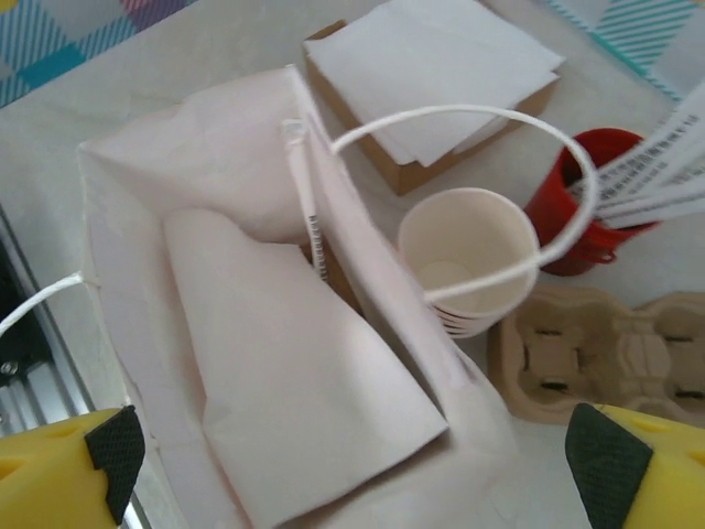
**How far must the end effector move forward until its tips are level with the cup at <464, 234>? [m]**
0.235 meters.

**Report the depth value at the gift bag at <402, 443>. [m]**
0.251 meters.

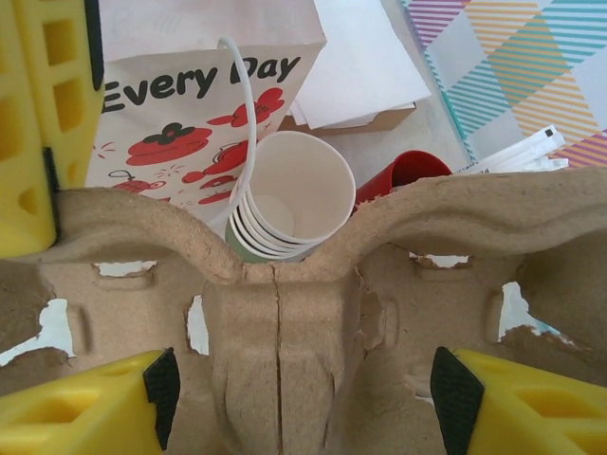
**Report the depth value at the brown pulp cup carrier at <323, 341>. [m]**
0.086 meters.

